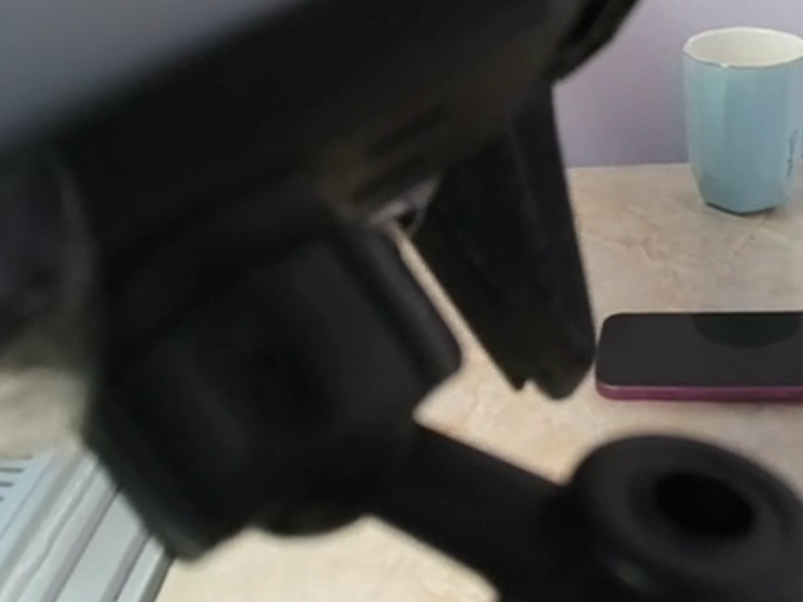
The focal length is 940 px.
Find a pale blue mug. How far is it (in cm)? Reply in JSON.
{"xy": [756, 120], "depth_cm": 57.8}
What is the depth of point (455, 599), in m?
0.367
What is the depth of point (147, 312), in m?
0.065
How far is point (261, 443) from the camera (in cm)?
6.4
